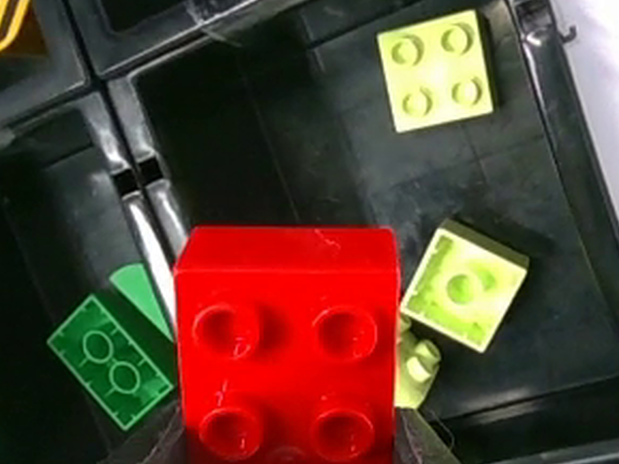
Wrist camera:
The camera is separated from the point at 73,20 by 0.237 m.
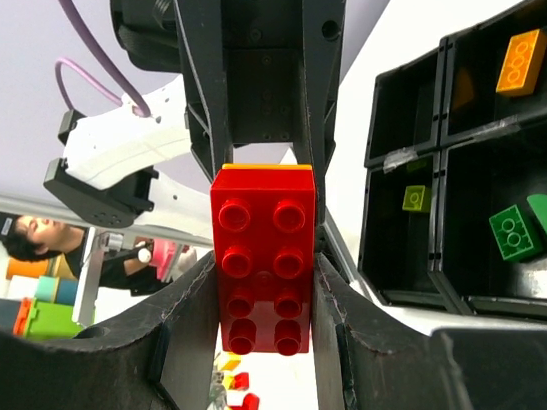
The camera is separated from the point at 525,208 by 0.400 m.
